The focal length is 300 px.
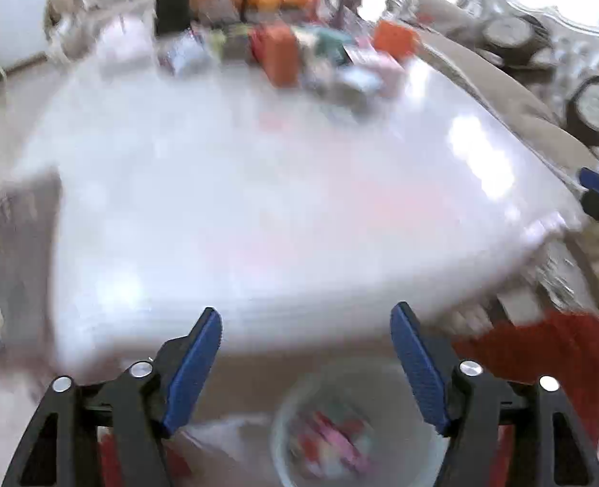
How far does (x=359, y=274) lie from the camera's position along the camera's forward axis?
178 mm

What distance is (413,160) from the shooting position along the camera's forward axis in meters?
0.269

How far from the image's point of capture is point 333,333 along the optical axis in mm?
162

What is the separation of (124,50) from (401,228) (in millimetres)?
454

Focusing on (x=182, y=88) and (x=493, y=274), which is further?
(x=182, y=88)

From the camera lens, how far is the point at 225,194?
0.202 meters

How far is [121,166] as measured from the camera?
0.676ft

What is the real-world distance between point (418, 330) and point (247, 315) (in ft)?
0.306

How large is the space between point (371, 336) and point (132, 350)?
13.8cm

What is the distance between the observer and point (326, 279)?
0.173 metres

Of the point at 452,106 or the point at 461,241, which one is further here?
the point at 452,106

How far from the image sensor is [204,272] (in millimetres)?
163

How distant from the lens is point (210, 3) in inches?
23.38

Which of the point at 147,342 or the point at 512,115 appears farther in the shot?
the point at 512,115

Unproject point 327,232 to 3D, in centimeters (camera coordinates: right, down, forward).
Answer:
(1.9, -0.7, 19.5)

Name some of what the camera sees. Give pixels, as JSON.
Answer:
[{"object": "round bin", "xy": [356, 451]}]

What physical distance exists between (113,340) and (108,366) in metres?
0.018

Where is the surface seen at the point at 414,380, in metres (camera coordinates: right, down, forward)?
(0.037, 0.045, 0.083)
